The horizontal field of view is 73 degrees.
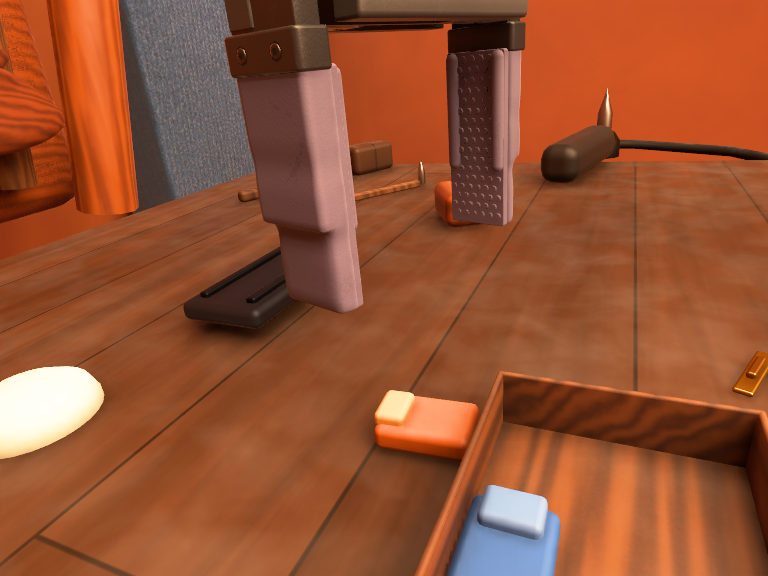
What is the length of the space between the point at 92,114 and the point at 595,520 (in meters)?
1.031

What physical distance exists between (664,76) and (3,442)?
215.7 cm

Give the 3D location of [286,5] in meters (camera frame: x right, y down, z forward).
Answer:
(-0.025, -0.071, 0.130)

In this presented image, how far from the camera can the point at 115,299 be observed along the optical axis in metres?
0.479

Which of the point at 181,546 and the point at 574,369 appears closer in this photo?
the point at 181,546

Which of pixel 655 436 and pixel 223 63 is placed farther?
pixel 223 63

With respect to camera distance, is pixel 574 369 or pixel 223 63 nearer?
pixel 574 369

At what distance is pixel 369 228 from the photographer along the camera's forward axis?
617 millimetres

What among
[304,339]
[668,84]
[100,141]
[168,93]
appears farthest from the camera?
[668,84]

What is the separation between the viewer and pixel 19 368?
1.221 ft

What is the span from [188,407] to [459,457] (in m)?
0.166

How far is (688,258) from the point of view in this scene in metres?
0.450

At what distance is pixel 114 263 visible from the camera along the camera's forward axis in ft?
1.898

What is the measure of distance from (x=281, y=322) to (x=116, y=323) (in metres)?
0.144

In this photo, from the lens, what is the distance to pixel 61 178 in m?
1.044

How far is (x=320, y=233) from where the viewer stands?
0.156 metres

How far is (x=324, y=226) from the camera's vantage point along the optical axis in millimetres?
152

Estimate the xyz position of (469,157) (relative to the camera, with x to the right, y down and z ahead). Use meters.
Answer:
(0.039, -0.060, 0.236)

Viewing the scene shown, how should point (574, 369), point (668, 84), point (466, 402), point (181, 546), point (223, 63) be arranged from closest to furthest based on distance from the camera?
point (181, 546) → point (466, 402) → point (574, 369) → point (223, 63) → point (668, 84)

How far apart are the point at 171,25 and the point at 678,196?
57.07 inches

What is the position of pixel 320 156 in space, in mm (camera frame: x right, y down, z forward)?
(-18, -37, 145)

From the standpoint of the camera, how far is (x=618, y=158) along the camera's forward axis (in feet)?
6.617

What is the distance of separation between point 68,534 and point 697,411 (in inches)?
10.99
